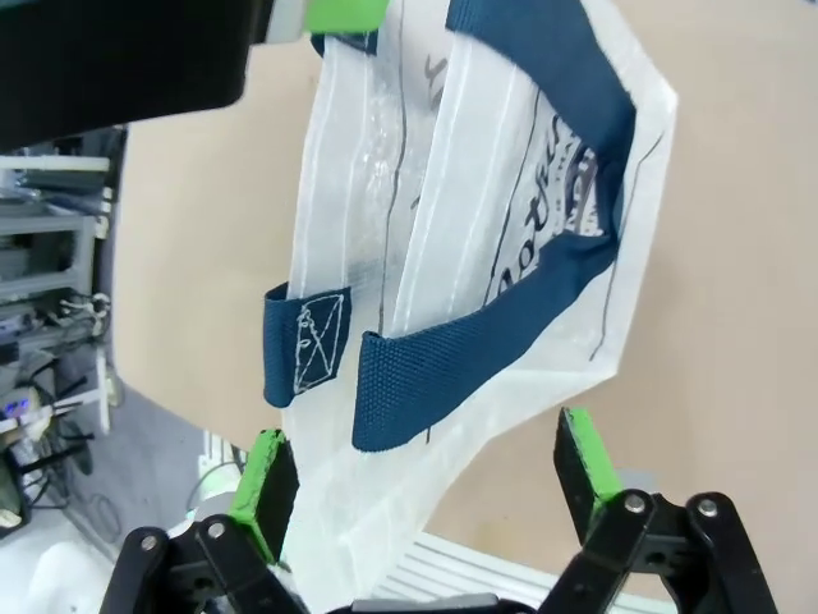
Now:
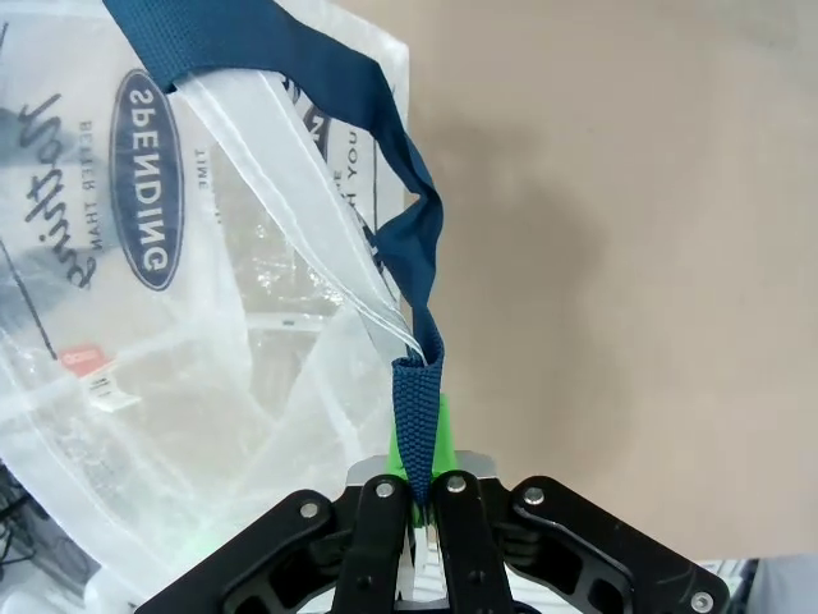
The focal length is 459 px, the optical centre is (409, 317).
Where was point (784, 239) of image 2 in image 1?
out of view
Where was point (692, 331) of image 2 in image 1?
[799, 396]
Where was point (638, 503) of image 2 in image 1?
hidden
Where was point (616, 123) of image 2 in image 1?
[764, 191]
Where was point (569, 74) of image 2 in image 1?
[728, 138]
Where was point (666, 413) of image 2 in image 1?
[763, 470]
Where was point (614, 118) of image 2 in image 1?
[762, 186]
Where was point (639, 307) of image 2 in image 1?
[760, 366]
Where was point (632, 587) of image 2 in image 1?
on the gripper
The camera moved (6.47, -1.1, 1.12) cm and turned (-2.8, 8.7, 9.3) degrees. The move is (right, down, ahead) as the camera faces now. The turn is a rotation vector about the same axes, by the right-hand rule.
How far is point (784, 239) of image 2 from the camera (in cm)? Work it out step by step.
Match in image 1: out of view, so can't triangulate
Depth by eye ≈ 30.5 cm
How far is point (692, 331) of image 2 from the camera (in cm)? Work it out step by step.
Match in image 1: (799, 396)
Lens distortion: too large to triangulate
Depth by eye ≈ 33.7 cm
